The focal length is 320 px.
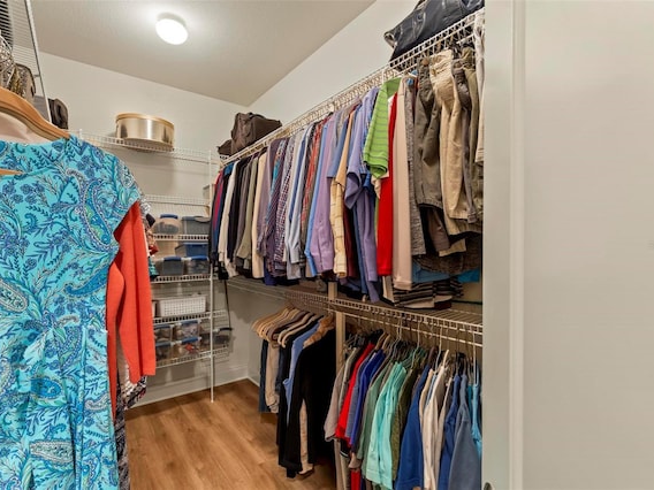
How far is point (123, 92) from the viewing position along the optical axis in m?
2.58

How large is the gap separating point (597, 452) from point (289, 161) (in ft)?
4.89

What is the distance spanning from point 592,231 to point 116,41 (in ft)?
9.30

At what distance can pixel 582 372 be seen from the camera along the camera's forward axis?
1.24 feet

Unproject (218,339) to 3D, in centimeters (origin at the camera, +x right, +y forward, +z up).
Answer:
(-94, 273, -82)

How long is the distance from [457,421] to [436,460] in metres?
0.16

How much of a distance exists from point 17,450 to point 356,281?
1050 mm

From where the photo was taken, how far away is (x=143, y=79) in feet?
8.70

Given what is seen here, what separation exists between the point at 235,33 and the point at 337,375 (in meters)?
2.18

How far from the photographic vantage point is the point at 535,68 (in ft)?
1.38

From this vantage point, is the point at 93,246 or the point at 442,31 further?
the point at 442,31

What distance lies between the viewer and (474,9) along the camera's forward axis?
107 cm

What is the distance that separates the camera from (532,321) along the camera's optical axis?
1.40ft

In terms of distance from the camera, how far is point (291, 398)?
153 centimetres

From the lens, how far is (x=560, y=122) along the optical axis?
0.40 m

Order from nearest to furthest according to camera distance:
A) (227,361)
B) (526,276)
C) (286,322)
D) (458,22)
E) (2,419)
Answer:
(526,276) → (2,419) → (458,22) → (286,322) → (227,361)

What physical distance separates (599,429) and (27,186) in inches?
47.2

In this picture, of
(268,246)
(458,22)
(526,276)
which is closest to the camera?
(526,276)

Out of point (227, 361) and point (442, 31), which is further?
point (227, 361)

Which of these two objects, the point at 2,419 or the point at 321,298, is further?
the point at 321,298

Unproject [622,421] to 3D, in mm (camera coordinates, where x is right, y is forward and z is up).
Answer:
(323, 354, -194)

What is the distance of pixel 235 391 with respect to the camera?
2799 mm

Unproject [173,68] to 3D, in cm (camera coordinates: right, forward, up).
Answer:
(-121, 247, 139)
